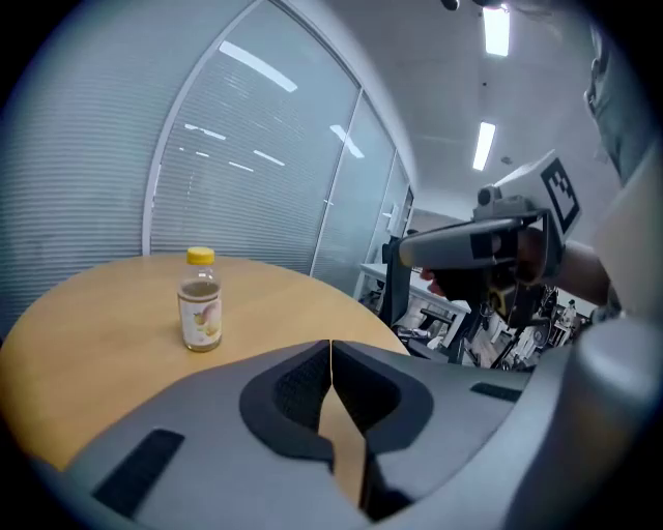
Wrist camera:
[request] Need depth of the spot at [440, 249] from the camera. (in metres)
[reply] 0.110 m
[request] Need depth of the spot at [392, 217] from the camera. (in metres)
[reply] 2.533 m
[request] Need depth of the spot at [215, 336] from the camera. (in metres)
[reply] 0.222 m
[request] Need depth of the spot at [356, 138] from the camera. (in metres)
[reply] 1.195 m
[request] Need depth of the spot at [458, 318] from the camera. (in metres)
[reply] 0.927 m
